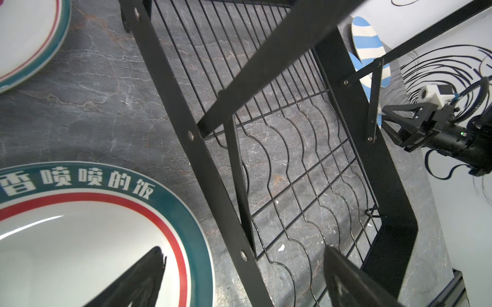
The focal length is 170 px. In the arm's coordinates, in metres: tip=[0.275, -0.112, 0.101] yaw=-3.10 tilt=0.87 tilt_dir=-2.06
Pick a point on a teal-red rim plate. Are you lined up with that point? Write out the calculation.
Teal-red rim plate: pixel (79, 239)
Spot straight below the gripper: (204, 233)
Gap right in the image ≈ -0.088 m
Gap up in the image ≈ 0.001 m
Image right, in the arm's axes = (cos(yaw), sin(yaw)) = (cos(-3.10), sin(-3.10)) = (-0.999, -0.042)
Image up, in the arm's axes = (-sin(yaw), cos(yaw)) = (0.042, -0.999)
Move = gap right × image right + gap up × image up = -0.088 × (-0.999, -0.042) + 0.001 × (0.042, -0.999) = (0.088, 0.003) m
Target = tip + move = (0.275, -0.112) + (0.088, 0.003) = (0.363, -0.109) m
Length of the move = √(0.088² + 0.003²) = 0.088 m
Lined up (within 0.02 m)? 0.088 ≥ 0.02, so no
